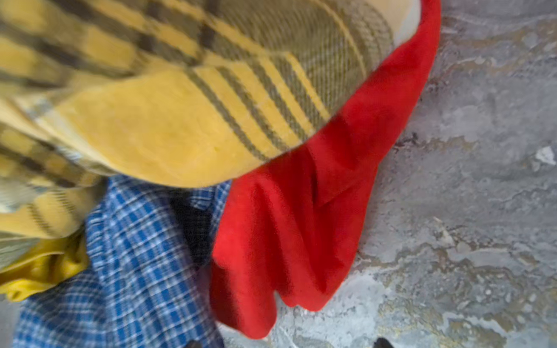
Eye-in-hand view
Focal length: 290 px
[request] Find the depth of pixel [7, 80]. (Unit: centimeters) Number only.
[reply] 7.1
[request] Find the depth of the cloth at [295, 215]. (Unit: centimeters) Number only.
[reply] 12.6
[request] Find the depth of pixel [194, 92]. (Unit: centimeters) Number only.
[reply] 8.2
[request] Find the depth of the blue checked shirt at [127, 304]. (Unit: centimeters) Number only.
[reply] 12.8
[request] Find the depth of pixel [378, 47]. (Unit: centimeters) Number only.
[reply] 8.7
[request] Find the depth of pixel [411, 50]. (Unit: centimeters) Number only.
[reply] 10.4
